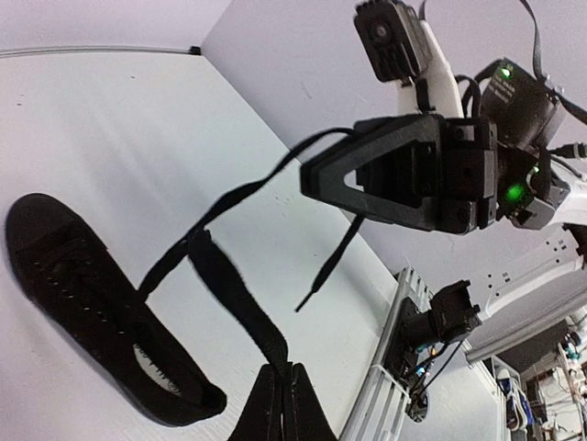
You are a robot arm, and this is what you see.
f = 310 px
Between point (198, 361) and point (448, 191), which is further from where the shot was taken?
Answer: point (198, 361)
what depth is point (505, 237) at
(in centimeters) Just the number.
Answer: 54.2
Need the camera-distance difference: point (292, 134) minus point (216, 154). (in centimeters) Just the number.
Answer: 19.1
Not the pixel distance, the real one: how far is point (505, 237) from point (329, 70)? (in centimeters) Just the number.
Answer: 51.0
